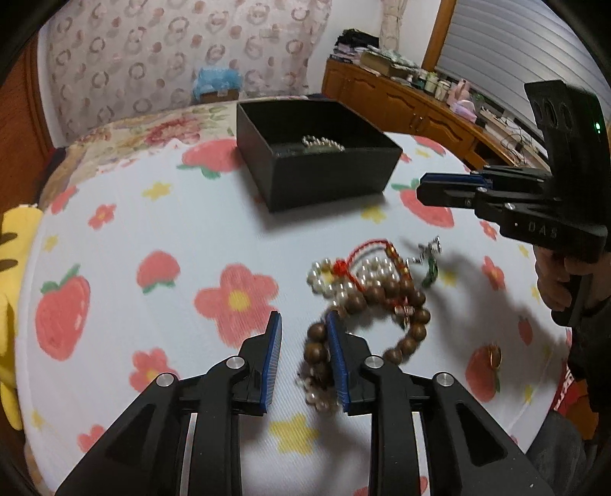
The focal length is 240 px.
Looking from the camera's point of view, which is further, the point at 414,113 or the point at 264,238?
the point at 414,113

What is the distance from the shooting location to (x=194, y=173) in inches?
8.31

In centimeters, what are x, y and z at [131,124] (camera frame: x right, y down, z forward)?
(-88.1, -68.6, 79.2)

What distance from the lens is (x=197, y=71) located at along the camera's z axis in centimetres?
124.2

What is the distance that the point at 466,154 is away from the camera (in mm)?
968

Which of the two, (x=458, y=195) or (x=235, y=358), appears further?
(x=458, y=195)

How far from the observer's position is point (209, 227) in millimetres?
176

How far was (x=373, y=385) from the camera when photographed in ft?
0.232

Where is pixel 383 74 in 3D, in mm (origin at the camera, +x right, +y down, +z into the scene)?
(560, -1322, 1221)

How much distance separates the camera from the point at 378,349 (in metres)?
0.141

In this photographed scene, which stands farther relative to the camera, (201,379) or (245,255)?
(245,255)

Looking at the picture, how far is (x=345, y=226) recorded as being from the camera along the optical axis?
0.199 meters

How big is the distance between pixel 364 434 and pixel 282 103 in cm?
31.0

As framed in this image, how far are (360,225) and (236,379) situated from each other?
0.166m

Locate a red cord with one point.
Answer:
(363, 248)

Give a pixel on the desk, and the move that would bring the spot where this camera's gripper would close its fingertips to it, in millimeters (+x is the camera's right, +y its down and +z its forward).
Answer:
(126,228), offset (-156, -62, 31)

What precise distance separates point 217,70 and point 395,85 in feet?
4.418

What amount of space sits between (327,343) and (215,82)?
6.526 feet

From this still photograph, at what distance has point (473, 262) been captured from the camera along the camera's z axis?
8.06 inches
